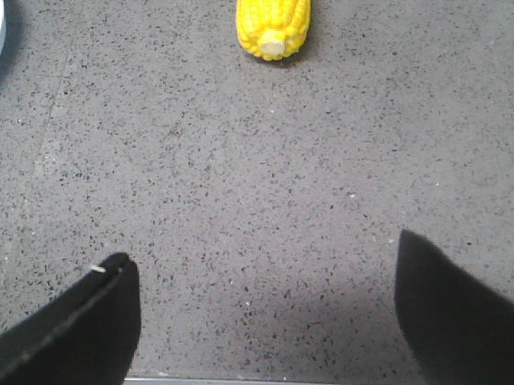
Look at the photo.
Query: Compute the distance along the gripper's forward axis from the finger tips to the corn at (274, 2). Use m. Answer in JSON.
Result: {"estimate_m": 0.210}
